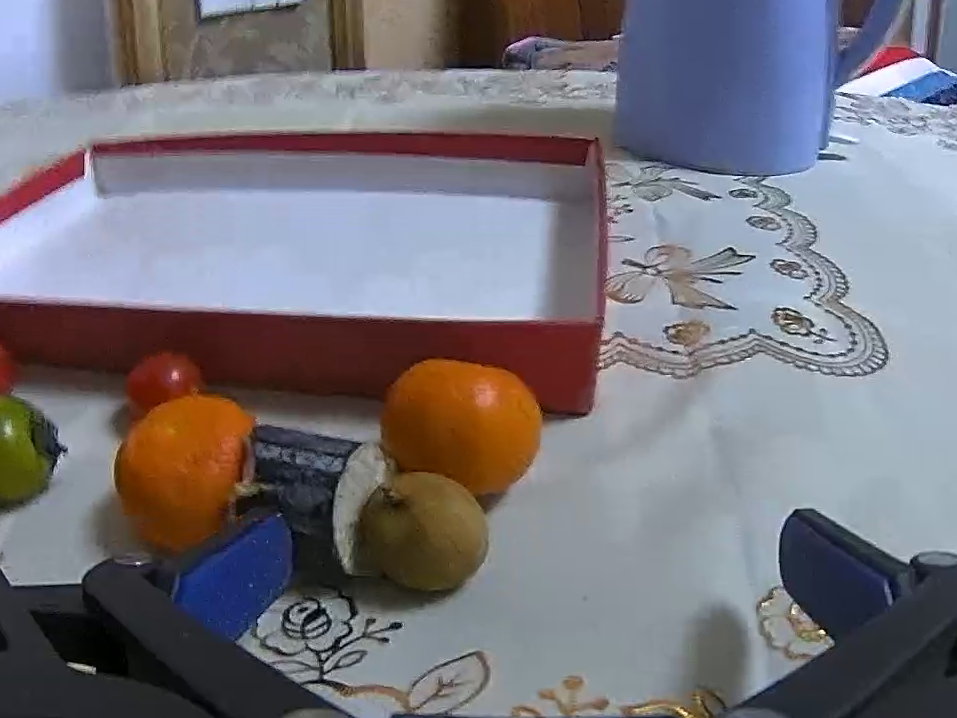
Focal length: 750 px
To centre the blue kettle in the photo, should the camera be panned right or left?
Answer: Right
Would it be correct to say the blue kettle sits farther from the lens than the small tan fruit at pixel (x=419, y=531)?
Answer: Yes
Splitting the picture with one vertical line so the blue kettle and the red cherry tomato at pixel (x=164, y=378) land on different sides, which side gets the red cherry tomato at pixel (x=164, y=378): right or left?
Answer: Left
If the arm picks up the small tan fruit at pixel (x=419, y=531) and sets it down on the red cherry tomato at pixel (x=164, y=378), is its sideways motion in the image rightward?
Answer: No
